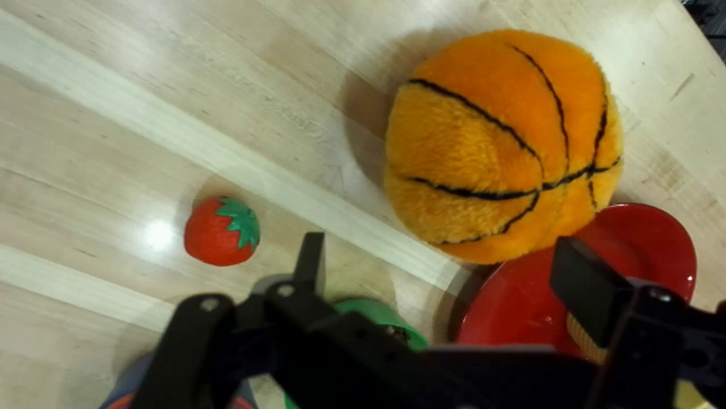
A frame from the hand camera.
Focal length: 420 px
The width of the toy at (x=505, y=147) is 5.1 inches.
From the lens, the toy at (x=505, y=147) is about 7.9 inches away.
